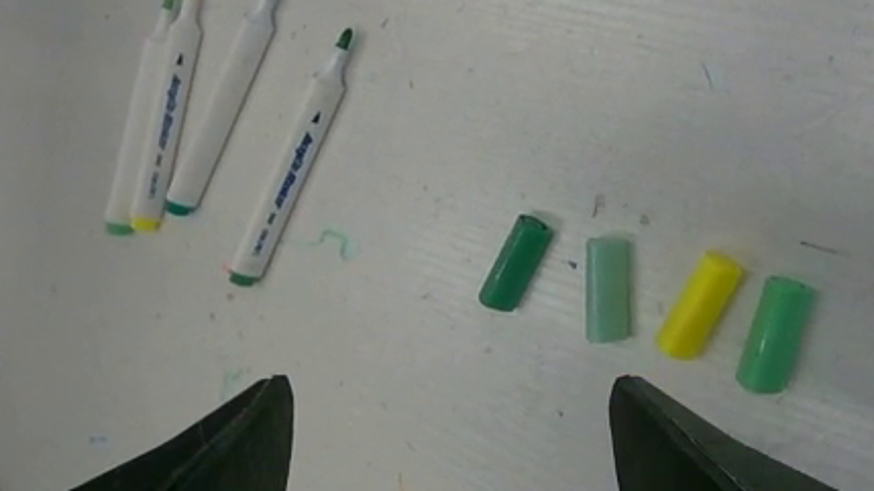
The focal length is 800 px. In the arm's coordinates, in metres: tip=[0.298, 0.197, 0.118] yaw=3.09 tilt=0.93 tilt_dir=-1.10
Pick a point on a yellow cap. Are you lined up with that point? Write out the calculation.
Yellow cap: pixel (716, 278)
Where the gripper would land, going straight down: (655, 283)
Offset right in the image ≈ 0.021 m
Offset up in the image ≈ 0.004 m
Image right, in the arm's axes = (cos(yaw), sin(yaw)) = (cos(3.09), sin(3.09)) = (-0.999, 0.052)
Image up, in the arm's axes = (-sin(yaw), cos(yaw)) = (-0.052, -0.999)
Move = offset right · image right + offset up · image up = 0.021 · (-0.999, 0.052) + 0.004 · (-0.052, -0.999) = (-0.021, -0.003) m
Target = tip + move = (0.298, 0.197) + (-0.021, -0.003) = (0.277, 0.194) m
Length of the move = √((-0.021)² + (-0.003)²) = 0.021 m
Lined up (within 0.02 m)? 0.021 ≥ 0.02, so no
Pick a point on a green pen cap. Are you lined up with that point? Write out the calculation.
Green pen cap: pixel (508, 282)
Where the gripper would land, going straight down: (655, 283)
Offset right in the image ≈ -0.044 m
Offset up in the image ≈ -0.002 m
Image right, in the arm's axes = (cos(yaw), sin(yaw)) = (cos(3.09), sin(3.09)) = (-0.999, 0.052)
Image up, in the arm's axes = (-sin(yaw), cos(yaw)) = (-0.052, -0.999)
Move = offset right · image right + offset up · image up = -0.044 · (-0.999, 0.052) + (-0.002) · (-0.052, -0.999) = (0.044, 0.000) m
Target = tip + move = (0.298, 0.197) + (0.044, 0.000) = (0.342, 0.197) m
Length of the move = √(0.044² + 0.000²) = 0.044 m
Lined up (within 0.02 m)? 0.044 ≥ 0.02, so no
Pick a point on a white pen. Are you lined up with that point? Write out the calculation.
White pen: pixel (263, 233)
Where the gripper would land, going straight down: (655, 283)
Offset right in the image ≈ -0.153 m
Offset up in the image ≈ 0.009 m
Image right, in the arm's axes = (cos(yaw), sin(yaw)) = (cos(3.09), sin(3.09)) = (-0.999, 0.052)
Image up, in the arm's axes = (-sin(yaw), cos(yaw)) = (-0.052, -0.999)
Move = offset right · image right + offset up · image up = -0.153 · (-0.999, 0.052) + 0.009 · (-0.052, -0.999) = (0.152, -0.017) m
Target = tip + move = (0.298, 0.197) + (0.152, -0.017) = (0.450, 0.180) m
Length of the move = √(0.152² + (-0.017)²) = 0.153 m
Lined up (within 0.02 m)? 0.153 ≥ 0.02, so no
